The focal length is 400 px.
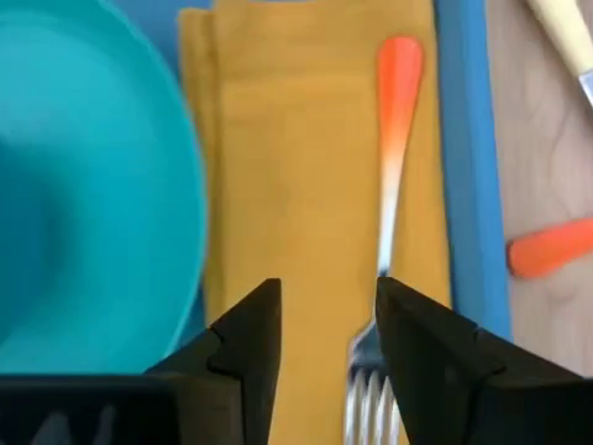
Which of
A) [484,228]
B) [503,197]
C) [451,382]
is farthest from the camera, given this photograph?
[503,197]

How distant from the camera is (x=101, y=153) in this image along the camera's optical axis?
20.8 cm

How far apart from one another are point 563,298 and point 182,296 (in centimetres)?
18.1

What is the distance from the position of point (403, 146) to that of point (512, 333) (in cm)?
10.3

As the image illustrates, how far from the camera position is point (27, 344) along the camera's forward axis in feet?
0.682

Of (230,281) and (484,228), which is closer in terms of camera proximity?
(484,228)

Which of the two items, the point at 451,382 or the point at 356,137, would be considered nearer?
the point at 451,382

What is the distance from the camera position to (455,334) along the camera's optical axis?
7.2 centimetres

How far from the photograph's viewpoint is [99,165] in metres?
0.208

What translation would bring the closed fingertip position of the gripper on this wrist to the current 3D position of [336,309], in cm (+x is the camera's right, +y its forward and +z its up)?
(1.1, 8.4, -2.3)

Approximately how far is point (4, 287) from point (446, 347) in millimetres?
180

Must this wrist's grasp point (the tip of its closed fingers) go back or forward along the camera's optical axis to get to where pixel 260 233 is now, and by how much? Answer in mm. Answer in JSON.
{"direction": "forward", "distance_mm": 90}

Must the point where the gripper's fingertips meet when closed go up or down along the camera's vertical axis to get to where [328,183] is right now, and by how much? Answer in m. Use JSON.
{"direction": "up", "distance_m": 0.038}

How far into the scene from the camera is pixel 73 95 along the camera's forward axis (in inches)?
8.23

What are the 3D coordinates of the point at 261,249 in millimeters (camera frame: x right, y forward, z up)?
(-18, 199, -13)

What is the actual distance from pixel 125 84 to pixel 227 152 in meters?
0.066

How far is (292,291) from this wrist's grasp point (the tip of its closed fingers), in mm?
89

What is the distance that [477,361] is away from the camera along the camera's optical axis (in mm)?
62

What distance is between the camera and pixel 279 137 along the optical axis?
20.0cm

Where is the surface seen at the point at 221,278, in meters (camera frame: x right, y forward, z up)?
(-0.038, 0.199, -0.028)

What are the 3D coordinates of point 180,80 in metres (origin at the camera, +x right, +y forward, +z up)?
(-0.060, 0.205, 0.073)

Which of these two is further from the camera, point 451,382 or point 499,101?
point 499,101

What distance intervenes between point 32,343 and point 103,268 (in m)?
0.056

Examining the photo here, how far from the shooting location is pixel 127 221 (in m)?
0.206

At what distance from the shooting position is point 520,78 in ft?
0.637

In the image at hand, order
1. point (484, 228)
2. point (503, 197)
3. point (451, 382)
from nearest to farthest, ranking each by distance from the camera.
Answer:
point (451, 382)
point (484, 228)
point (503, 197)

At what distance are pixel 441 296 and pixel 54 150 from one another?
21.2cm
